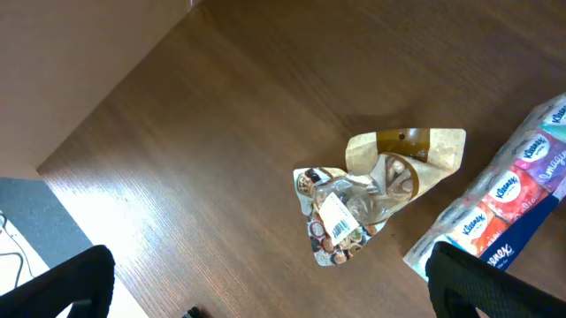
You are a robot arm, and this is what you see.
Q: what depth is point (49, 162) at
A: 47.9 cm
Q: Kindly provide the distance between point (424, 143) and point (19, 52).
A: 51.0 cm
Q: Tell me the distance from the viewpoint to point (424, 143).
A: 35.8 cm
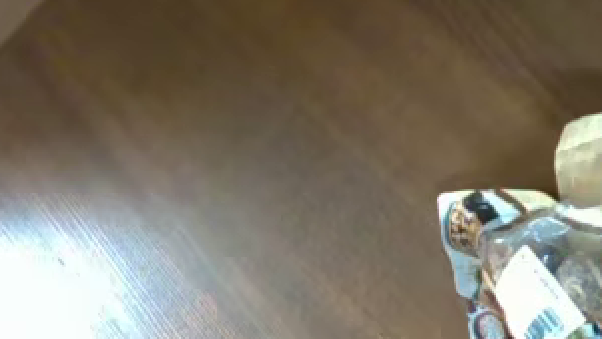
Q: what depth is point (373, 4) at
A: 44.4 cm
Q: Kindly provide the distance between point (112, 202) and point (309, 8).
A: 19.2 cm
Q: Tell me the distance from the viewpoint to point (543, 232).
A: 33.0 cm
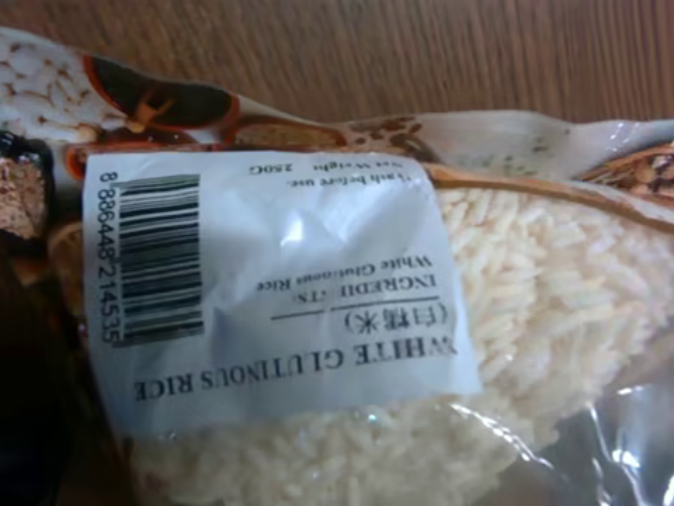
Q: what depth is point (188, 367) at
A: 5.9 cm
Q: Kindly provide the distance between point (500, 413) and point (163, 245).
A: 5.3 cm
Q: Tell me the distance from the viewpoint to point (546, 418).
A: 6.7 cm
